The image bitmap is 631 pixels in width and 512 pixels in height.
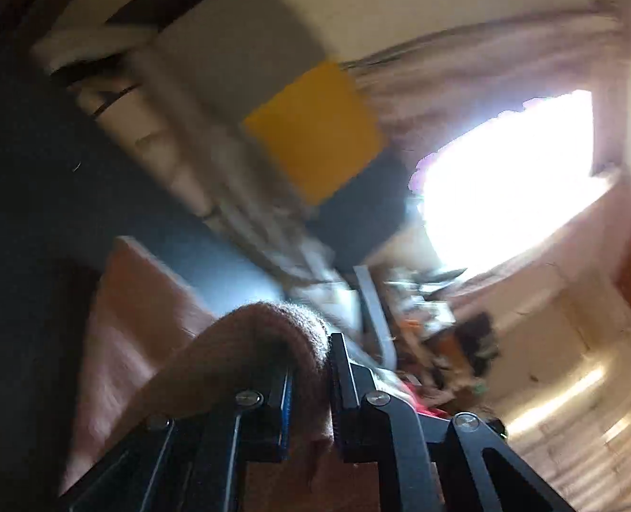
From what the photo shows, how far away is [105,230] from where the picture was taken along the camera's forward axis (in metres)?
0.201

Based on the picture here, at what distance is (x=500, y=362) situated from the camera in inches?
97.33

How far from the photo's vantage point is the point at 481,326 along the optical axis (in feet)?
7.577

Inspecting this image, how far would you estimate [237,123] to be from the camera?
2.365ft

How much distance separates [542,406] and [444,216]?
241.7cm

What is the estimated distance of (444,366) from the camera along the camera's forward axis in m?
1.898

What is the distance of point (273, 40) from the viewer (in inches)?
26.48

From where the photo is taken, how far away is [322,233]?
1.037 m

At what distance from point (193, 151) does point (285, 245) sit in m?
0.329

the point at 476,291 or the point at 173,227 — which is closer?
the point at 173,227

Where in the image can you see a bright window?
(508, 169)

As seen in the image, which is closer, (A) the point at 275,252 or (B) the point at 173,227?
(B) the point at 173,227

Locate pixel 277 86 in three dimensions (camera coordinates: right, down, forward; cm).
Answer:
(-10.7, -49.2, 74.7)

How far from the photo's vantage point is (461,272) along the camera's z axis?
171.0cm

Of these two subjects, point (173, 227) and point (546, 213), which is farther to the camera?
point (546, 213)

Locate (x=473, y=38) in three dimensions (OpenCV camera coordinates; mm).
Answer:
(564, -777, 720)

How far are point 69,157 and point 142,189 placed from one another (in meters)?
0.094

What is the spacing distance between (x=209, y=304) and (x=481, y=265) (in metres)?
1.800
